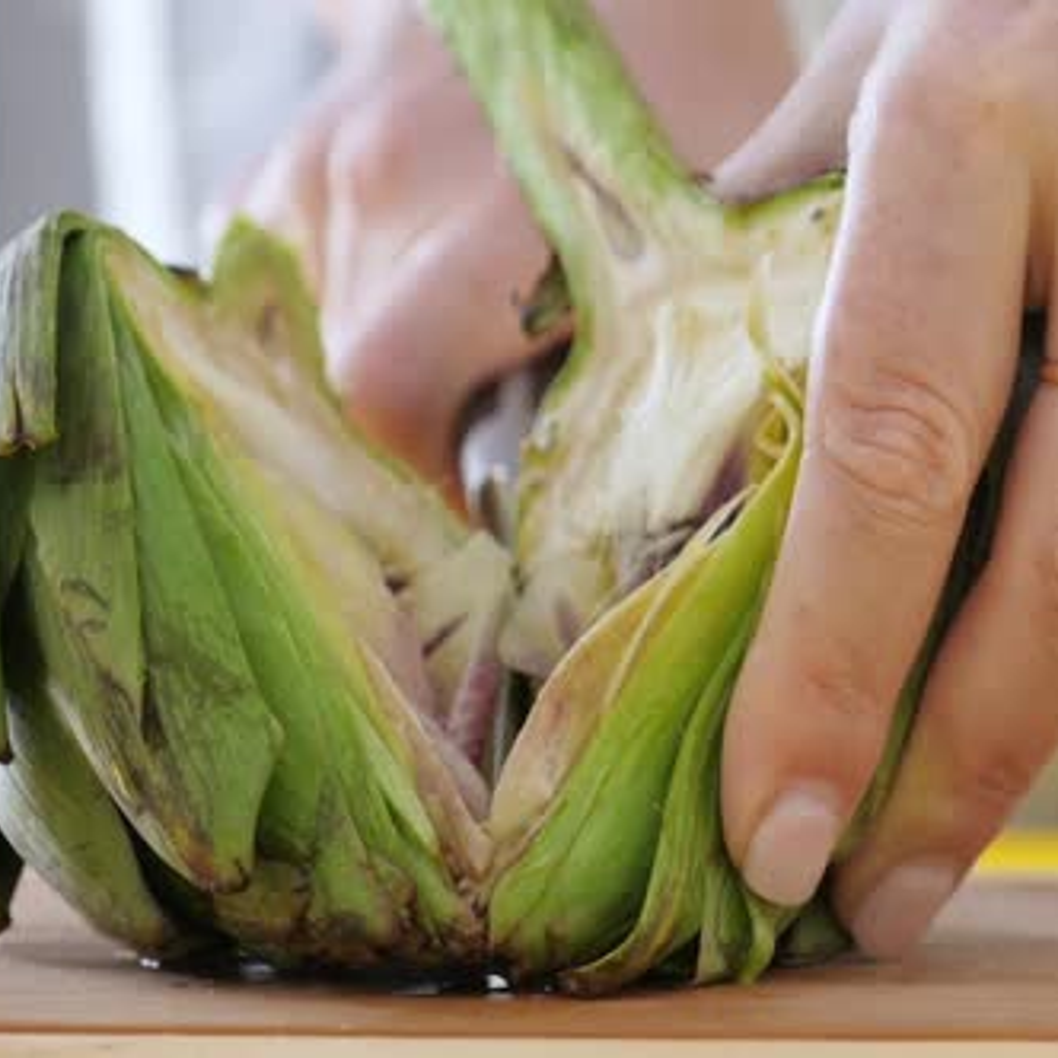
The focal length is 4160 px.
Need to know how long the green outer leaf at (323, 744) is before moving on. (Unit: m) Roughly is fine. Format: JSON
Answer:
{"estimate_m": 0.07}
